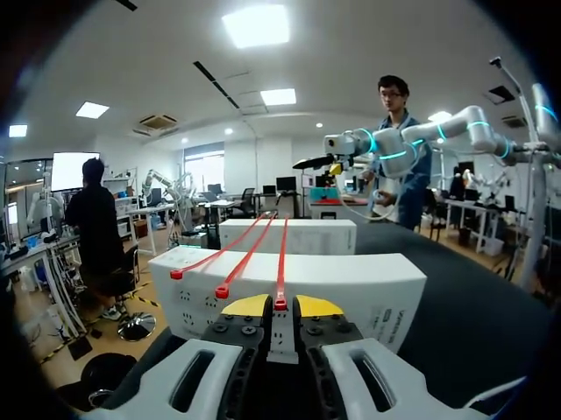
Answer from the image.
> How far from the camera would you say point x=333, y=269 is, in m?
0.154 meters
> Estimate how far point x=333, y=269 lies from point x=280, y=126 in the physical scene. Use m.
4.677 meters
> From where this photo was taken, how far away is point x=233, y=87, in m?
2.354 meters
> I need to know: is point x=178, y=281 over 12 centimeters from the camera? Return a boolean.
True
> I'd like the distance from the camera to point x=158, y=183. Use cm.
456.9 centimeters
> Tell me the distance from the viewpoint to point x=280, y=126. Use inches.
166.6 inches
